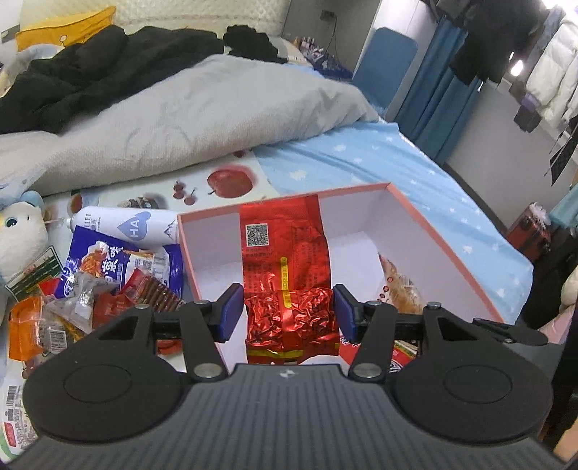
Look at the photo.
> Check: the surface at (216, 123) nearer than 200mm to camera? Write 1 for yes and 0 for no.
0
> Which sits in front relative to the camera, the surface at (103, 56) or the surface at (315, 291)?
the surface at (315, 291)
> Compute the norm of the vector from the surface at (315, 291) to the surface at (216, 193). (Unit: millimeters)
~374mm
